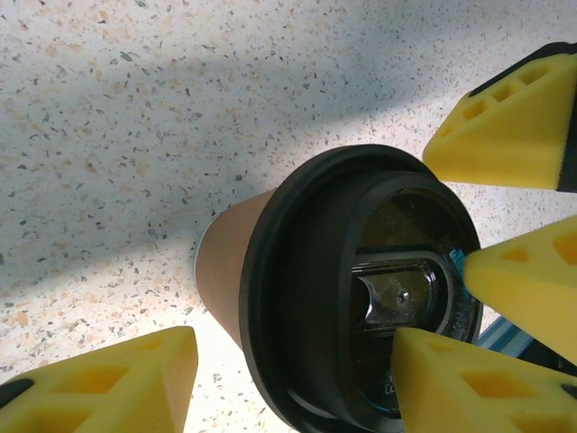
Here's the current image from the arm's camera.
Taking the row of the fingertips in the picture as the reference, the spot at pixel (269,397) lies below it.
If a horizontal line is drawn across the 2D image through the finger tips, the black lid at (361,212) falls above it.
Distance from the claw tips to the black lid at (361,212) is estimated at 0.04 m.
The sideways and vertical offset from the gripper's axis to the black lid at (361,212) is 0.02 m to the right and 0.04 m up.
